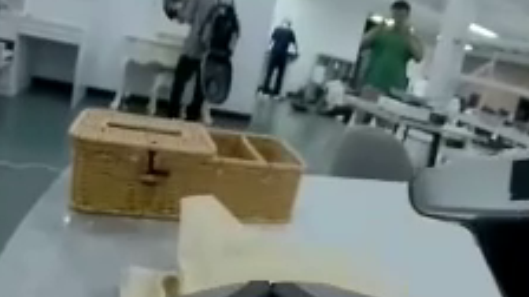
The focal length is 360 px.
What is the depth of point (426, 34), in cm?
658.9
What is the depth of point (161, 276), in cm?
28.5
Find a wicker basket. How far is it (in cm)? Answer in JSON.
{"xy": [135, 163], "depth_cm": 40.0}
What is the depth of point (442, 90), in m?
3.676
